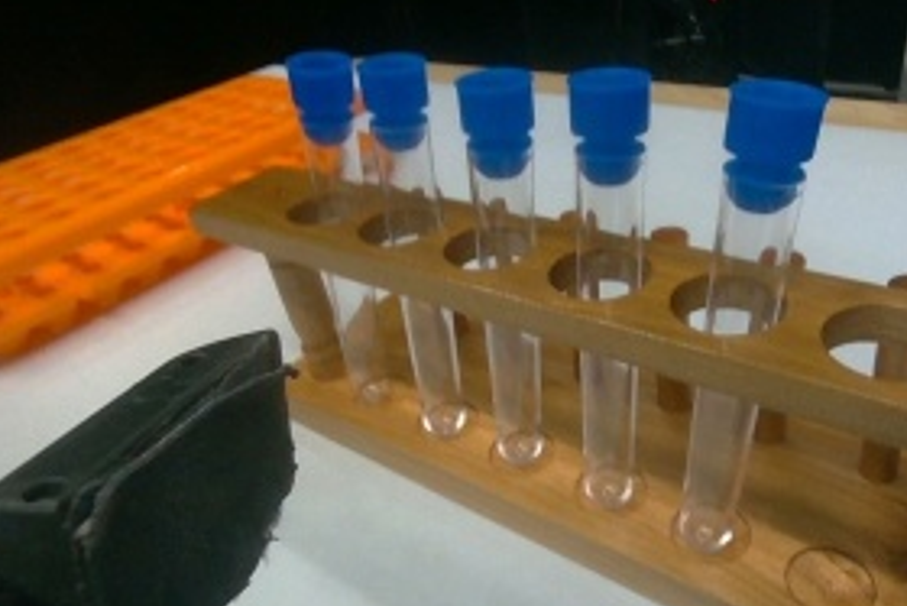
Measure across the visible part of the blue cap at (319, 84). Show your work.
Real size ≈ 2.2 cm
Endpoints: (319, 50), (319, 140)
Size in the image = 140 − 50 = 90 px
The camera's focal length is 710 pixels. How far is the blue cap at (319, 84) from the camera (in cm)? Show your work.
Distance from the camera = focal length × real size ÷ size in the image = 710 × 2.2 ÷ 90 = 17.4 cm
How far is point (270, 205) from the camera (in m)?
0.20
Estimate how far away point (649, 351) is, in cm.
13.7
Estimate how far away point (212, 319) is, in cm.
32.2
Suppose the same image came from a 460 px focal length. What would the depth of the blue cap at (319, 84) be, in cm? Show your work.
Distance from the camera = focal length × real size ÷ size in the image = 460 × 2.2 ÷ 90 = 11.2 cm
